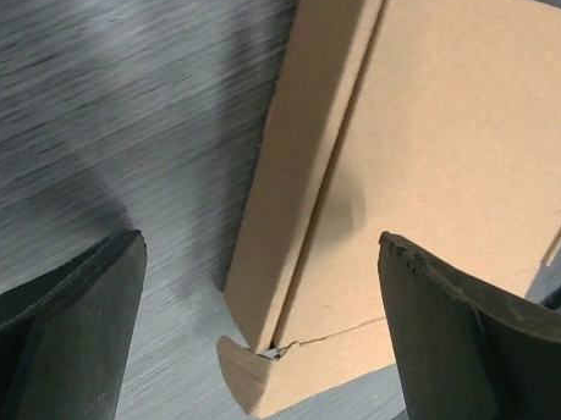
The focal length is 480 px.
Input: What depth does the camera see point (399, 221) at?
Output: Approx. 17.1 cm
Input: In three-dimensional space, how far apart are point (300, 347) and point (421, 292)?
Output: Approx. 7.9 cm
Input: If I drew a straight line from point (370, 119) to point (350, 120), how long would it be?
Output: Approx. 0.8 cm
